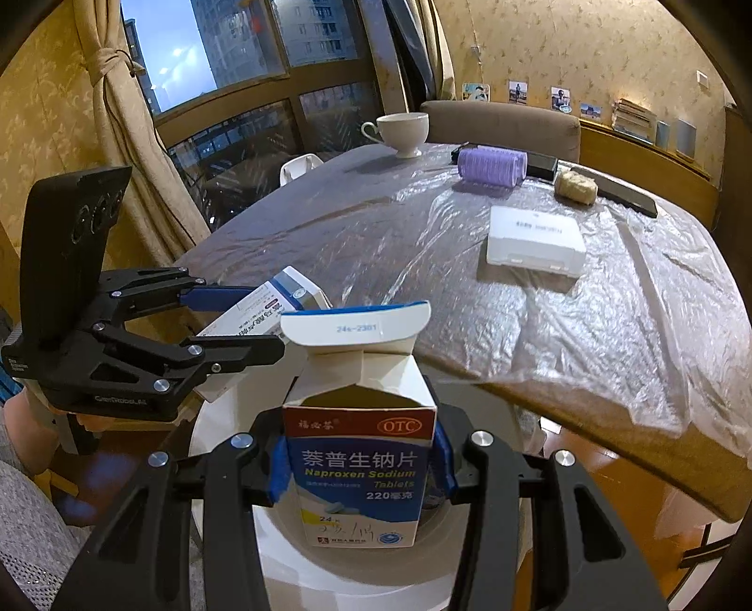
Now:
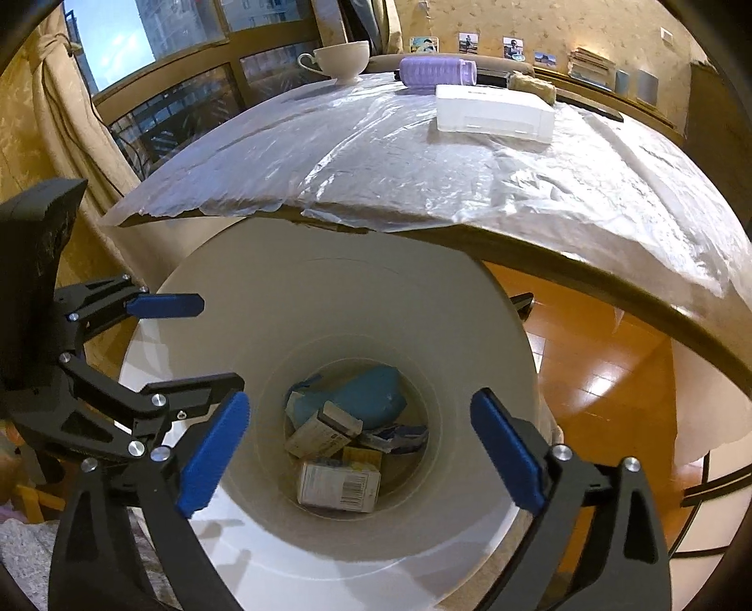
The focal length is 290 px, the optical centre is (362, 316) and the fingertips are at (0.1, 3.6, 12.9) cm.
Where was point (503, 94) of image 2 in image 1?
[545, 225]
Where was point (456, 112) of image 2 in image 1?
[503, 248]
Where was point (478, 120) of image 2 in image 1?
[520, 256]
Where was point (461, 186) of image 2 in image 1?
[494, 344]
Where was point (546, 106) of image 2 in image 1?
[580, 239]
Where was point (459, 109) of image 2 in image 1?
[506, 247]
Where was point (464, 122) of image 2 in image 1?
[509, 257]
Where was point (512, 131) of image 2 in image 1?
[547, 267]
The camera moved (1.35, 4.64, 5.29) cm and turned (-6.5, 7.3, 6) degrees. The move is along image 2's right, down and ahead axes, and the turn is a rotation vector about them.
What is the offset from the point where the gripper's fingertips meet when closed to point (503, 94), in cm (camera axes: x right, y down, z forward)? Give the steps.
Same point in image 1: (545, 225)
Lens distortion: too large to triangulate
Estimated depth ~ 13.8 cm
Right of the camera ~ 9.8 cm
Down from the camera ~ -15.4 cm
From the fingertips = (right, down, depth) - fingertips = (9.8, -15.4, 13.8) - (0.1, 3.6, 12.9) = (9.7, -19.0, 0.9) cm
Would closing now pinch that exact spot? no
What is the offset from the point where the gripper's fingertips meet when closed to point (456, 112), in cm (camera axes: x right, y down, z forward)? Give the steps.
Same point in image 1: (503, 248)
Lens distortion: too large to triangulate
Estimated depth ~ 14.1 cm
Right of the camera ~ 5.9 cm
Down from the camera ~ -12.8 cm
From the fingertips = (right, down, depth) - fingertips = (5.9, -12.8, 14.1) - (0.1, 3.6, 12.9) = (5.8, -16.4, 1.2) cm
Would closing now pinch that exact spot? no
